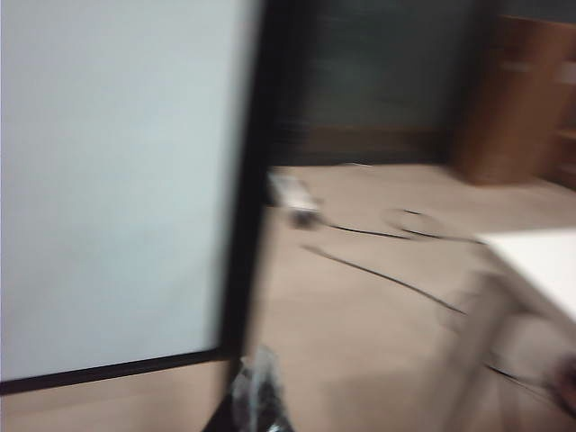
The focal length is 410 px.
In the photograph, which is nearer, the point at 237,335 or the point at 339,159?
the point at 237,335

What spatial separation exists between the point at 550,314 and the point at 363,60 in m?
2.19

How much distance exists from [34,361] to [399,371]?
1.11 meters

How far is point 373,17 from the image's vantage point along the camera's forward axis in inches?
88.00

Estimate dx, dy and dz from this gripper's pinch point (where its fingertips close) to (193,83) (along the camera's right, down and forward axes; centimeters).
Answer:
(-5.7, -12.4, 17.5)

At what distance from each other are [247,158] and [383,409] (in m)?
1.03

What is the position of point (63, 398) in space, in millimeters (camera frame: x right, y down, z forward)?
(-603, 482, 1076)

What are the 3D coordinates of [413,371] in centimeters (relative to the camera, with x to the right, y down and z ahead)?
(36.4, 47.4, 124.4)

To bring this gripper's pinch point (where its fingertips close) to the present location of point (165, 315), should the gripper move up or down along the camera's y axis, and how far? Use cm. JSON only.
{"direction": "down", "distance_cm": 4.9}

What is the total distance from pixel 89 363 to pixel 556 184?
3303mm

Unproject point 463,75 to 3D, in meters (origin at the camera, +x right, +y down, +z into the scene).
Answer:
(1.087, -0.893, 2.633)

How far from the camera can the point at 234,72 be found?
273mm

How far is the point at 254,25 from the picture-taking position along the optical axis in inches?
10.19

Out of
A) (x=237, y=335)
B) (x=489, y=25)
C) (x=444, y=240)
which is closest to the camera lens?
(x=237, y=335)

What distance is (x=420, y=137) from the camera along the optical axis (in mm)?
2775

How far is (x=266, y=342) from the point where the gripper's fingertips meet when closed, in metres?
1.24

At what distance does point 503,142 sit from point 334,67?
1.16 metres

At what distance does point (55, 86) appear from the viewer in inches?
9.83

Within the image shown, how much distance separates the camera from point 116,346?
35.1cm

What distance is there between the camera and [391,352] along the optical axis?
51.27 inches

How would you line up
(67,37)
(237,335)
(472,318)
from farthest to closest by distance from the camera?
(472,318) → (237,335) → (67,37)

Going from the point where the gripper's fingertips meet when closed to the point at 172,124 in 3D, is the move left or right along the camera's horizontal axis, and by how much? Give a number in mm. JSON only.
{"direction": "left", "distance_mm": 73}

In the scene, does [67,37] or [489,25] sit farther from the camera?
[489,25]

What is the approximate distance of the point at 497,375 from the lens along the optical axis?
127.7 cm

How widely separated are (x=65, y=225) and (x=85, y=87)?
0.10 metres

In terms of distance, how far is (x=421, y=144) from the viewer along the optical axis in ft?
9.21

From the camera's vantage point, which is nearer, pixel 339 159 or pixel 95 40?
pixel 95 40
